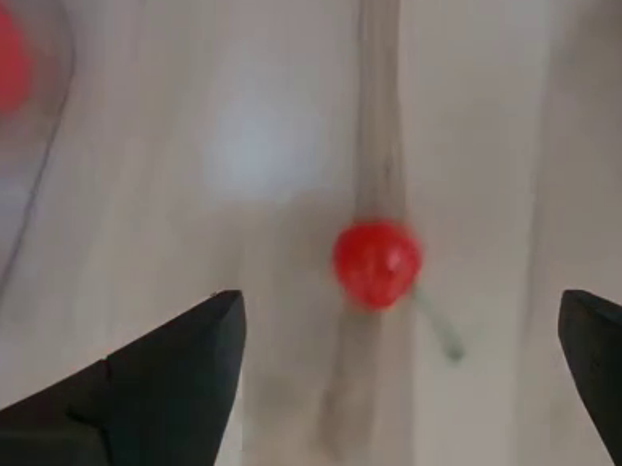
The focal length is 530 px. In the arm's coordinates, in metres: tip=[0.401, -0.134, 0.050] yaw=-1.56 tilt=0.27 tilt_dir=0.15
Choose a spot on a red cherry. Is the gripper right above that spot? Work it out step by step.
Red cherry: pixel (375, 247)
Where the gripper would land: (410, 278)
Gap right in the picture: about -0.010 m
Gap up in the picture: about 0.008 m
Picture right, in the arm's axes = (cos(yaw), sin(yaw)) = (cos(-1.56), sin(-1.56)) = (0.011, -1.000)
Picture up, in the arm's axes = (-sin(yaw), cos(yaw)) = (1.000, 0.011)
Move = gap right * picture right + gap up * picture up = -0.010 * (0.011, -1.000) + 0.008 * (1.000, 0.011) = (0.008, 0.010) m
New position = tip + move = (0.401, -0.134) + (0.008, 0.010) = (0.409, -0.124) m
Length of the move = sqrt(0.008^2 + 0.010^2) = 0.013 m
Lined up (within 0.02 m)? 0.013 < 0.02, so yes
